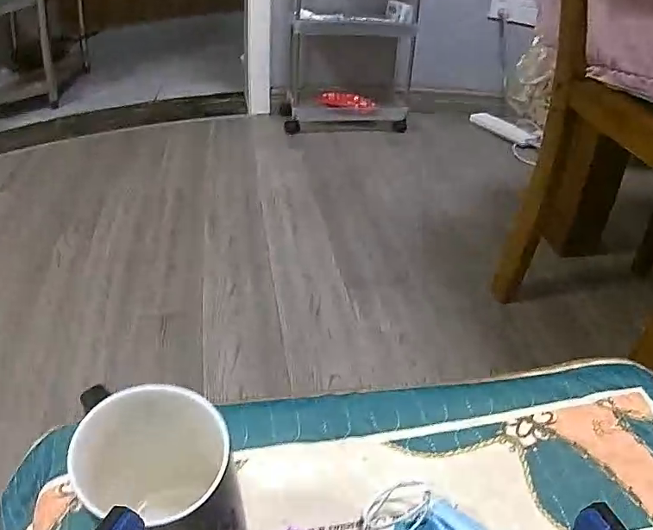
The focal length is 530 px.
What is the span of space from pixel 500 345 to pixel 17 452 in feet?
2.380

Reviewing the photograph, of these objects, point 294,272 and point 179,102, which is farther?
point 179,102

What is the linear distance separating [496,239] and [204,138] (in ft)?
2.740

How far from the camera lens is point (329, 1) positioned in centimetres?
141.1

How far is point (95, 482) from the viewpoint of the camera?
22.4 centimetres

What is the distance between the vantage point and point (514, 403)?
39.0 centimetres

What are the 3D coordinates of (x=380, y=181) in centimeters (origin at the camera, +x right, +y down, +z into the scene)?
(12.3, -19.6, 122.3)

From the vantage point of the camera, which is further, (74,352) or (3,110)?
(3,110)

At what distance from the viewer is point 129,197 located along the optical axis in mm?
1153

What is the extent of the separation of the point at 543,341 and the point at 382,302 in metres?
0.271

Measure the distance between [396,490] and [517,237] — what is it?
0.599 metres

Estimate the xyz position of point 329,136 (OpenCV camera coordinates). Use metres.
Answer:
(0.006, -0.357, 1.445)

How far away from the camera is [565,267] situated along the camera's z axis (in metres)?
0.976

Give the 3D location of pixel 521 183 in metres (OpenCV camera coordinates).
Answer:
(0.485, -0.221, 1.276)

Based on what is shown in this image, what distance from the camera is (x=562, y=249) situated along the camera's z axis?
100.0cm

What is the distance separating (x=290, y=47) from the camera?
1435 millimetres

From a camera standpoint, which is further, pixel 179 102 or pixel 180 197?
pixel 179 102

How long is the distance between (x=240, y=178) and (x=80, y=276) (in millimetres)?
451

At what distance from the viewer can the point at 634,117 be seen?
55.5 centimetres

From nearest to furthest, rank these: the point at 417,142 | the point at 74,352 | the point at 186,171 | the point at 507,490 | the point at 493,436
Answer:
1. the point at 507,490
2. the point at 493,436
3. the point at 74,352
4. the point at 186,171
5. the point at 417,142

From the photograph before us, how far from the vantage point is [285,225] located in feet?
3.443

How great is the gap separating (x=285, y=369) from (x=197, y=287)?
9.64 inches

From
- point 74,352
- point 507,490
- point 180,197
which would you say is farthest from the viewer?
point 180,197
